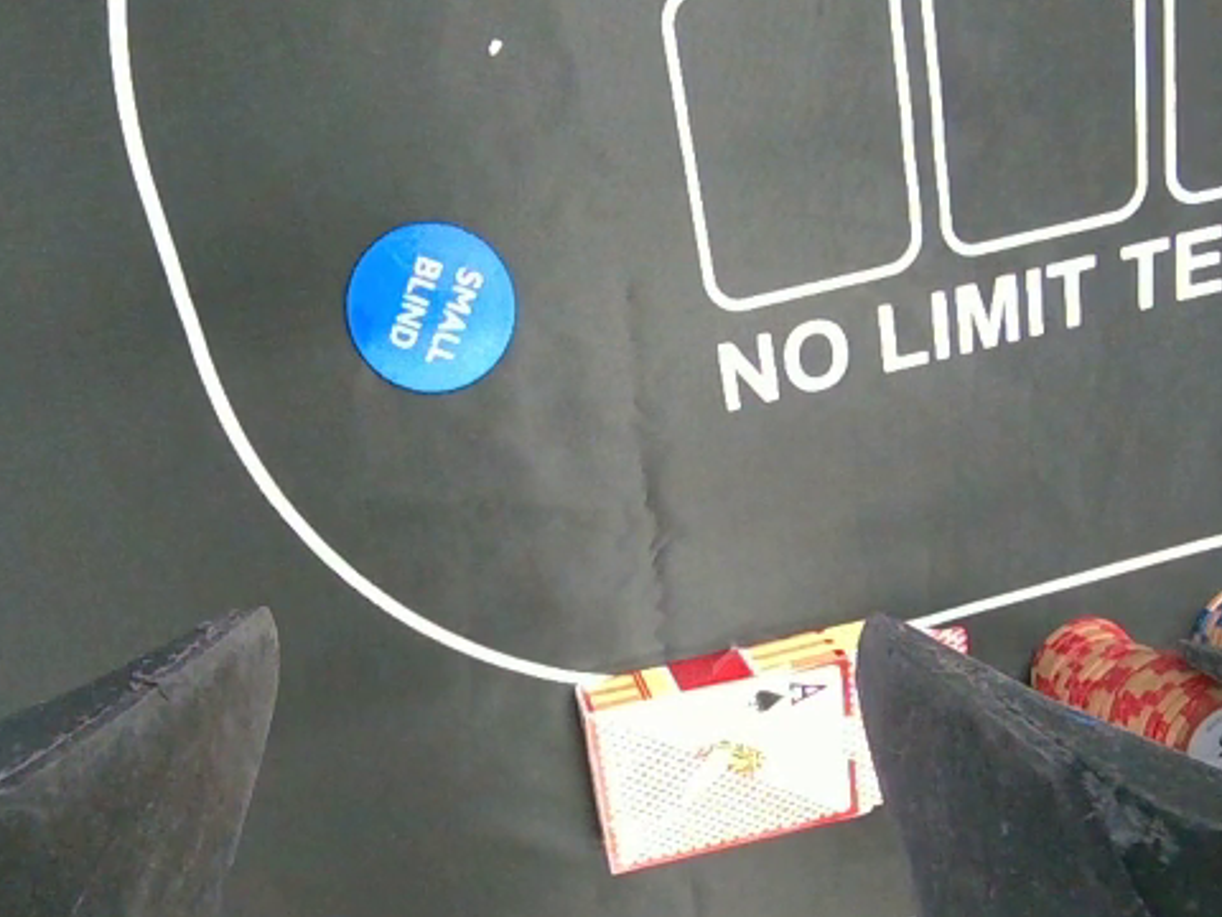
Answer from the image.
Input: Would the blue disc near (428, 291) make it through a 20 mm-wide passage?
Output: No.
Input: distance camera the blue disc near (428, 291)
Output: 11.5 in.
